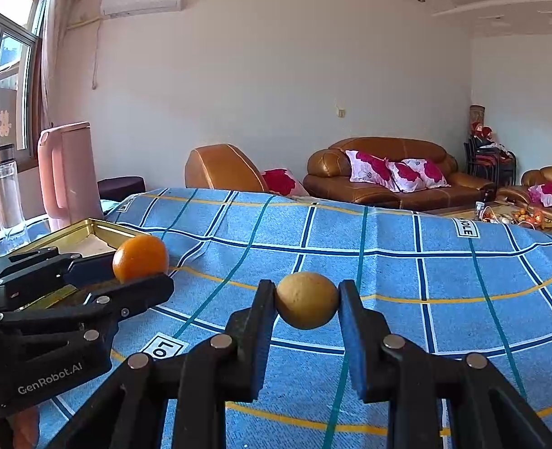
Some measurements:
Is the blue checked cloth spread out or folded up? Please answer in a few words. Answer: Spread out flat.
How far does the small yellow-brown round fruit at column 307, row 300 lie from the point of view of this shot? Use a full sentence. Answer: The small yellow-brown round fruit at column 307, row 300 lies at roughly 0.11 m from the camera.
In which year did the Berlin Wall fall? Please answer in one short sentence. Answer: The Berlin Wall fell in 1989.
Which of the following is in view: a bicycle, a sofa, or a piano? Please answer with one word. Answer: Sofa
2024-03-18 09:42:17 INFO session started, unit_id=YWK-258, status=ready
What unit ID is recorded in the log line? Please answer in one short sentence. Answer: The recorded unit ID is YWK-258.
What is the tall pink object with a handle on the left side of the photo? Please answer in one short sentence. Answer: The tall pink object is a jug.
